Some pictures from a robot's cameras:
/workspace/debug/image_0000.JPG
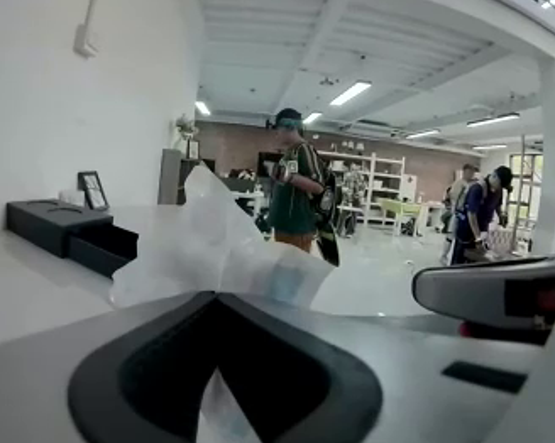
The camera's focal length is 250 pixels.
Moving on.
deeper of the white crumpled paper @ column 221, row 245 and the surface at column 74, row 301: The surface at column 74, row 301.
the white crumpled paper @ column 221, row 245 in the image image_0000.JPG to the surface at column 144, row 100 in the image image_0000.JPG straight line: 133.3 centimetres.
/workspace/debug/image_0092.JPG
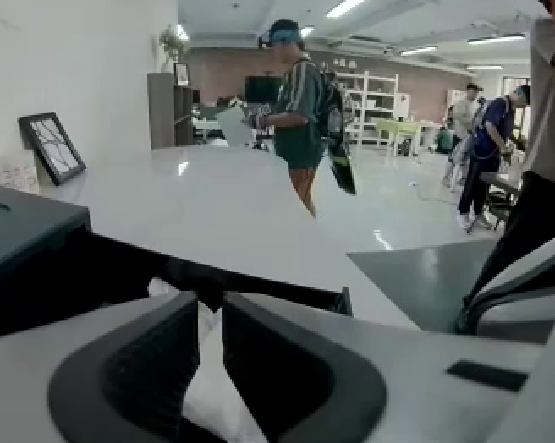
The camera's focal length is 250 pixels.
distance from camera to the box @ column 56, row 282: 16.5 centimetres.
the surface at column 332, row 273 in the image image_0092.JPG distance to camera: 28.6 centimetres.
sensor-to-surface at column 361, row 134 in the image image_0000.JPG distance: 462.2 centimetres.
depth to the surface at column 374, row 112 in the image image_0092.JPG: 439.5 centimetres.
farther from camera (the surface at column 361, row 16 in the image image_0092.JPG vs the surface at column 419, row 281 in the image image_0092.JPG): The surface at column 361, row 16 in the image image_0092.JPG.
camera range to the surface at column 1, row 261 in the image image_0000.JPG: 30.0 centimetres.
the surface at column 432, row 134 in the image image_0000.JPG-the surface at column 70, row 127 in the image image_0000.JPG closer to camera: The surface at column 70, row 127 in the image image_0000.JPG.
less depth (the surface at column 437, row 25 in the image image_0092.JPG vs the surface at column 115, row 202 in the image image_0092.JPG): The surface at column 115, row 202 in the image image_0092.JPG.
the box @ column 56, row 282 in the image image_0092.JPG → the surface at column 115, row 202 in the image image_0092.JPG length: 23.3 centimetres.
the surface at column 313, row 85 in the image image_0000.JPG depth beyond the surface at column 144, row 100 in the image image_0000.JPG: 265.3 centimetres.
